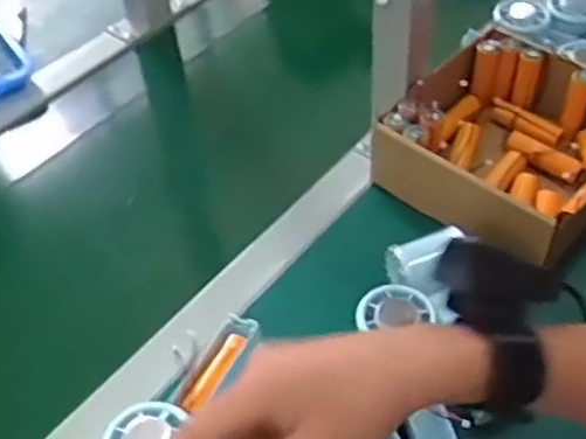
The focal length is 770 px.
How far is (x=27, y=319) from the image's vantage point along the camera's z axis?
41.38 inches

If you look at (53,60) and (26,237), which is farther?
(26,237)

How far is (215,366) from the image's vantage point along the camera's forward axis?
0.53m

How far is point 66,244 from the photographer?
1.03 m

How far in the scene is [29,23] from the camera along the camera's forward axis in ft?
3.04

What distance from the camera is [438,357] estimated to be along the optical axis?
37.7 cm

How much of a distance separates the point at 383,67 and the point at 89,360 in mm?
634

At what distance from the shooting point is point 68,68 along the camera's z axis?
2.869 feet

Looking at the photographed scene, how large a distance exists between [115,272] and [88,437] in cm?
51.2

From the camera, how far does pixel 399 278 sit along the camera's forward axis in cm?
58.7

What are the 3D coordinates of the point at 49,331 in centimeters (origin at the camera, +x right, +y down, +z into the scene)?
(-33.2, 15.2, 106.1)

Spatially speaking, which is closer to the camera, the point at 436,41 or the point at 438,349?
the point at 438,349

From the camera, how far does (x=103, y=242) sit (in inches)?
41.10

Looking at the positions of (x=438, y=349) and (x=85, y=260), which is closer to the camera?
(x=438, y=349)

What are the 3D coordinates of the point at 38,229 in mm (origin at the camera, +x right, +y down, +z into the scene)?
(-332, 13, 1015)

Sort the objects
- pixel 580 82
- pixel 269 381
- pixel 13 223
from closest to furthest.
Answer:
1. pixel 269 381
2. pixel 580 82
3. pixel 13 223

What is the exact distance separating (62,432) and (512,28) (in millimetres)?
562

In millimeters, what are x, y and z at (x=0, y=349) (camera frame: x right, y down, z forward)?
(-391, 175, 1044)

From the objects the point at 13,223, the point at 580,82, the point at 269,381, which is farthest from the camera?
the point at 13,223

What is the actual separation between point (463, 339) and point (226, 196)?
682 millimetres

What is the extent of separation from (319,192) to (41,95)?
340 mm

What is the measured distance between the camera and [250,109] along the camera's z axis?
42.48 inches

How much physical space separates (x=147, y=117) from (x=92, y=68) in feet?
0.35
